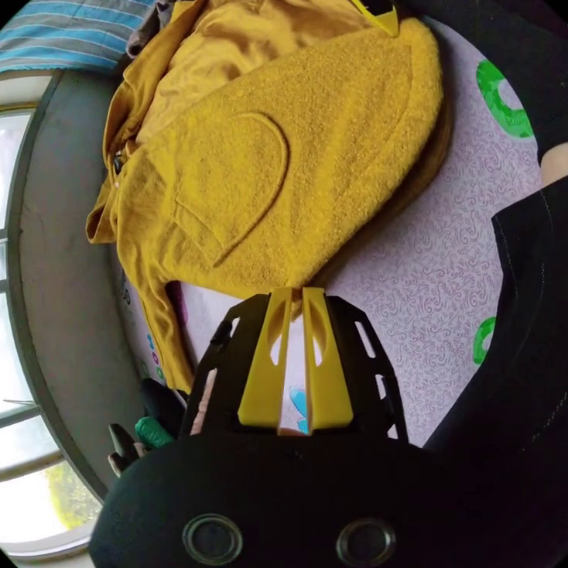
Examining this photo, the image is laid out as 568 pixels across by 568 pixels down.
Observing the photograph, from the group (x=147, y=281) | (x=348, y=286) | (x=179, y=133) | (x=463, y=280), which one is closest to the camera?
(x=463, y=280)

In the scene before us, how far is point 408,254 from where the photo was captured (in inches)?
6.35

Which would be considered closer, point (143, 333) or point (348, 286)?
point (348, 286)

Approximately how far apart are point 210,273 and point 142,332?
0.513m

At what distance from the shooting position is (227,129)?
224mm

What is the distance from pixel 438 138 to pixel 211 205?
0.822ft

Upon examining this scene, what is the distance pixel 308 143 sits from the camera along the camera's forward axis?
6.83 inches

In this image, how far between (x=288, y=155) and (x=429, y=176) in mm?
126

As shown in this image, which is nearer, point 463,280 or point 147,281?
point 463,280

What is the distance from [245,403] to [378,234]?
0.537 ft

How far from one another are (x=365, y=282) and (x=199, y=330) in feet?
0.989

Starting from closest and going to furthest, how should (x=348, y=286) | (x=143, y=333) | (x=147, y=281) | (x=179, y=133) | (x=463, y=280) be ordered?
(x=463, y=280) → (x=348, y=286) → (x=179, y=133) → (x=147, y=281) → (x=143, y=333)

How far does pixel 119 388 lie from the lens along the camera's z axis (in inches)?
29.36

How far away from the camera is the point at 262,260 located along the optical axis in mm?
219

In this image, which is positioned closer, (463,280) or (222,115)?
(463,280)

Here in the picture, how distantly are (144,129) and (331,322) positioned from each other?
1.967 ft

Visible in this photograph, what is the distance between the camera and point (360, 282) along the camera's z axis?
7.47 inches

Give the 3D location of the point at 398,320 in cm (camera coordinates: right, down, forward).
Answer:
(10.2, 3.2, 17.6)

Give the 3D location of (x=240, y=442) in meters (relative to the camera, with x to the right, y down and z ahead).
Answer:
(-0.012, 0.042, 0.049)

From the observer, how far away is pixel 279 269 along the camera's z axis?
206 mm

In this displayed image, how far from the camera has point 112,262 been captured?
2.344 ft

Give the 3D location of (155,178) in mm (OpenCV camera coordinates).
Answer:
(-237, -197, 335)

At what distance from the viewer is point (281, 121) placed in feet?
0.606
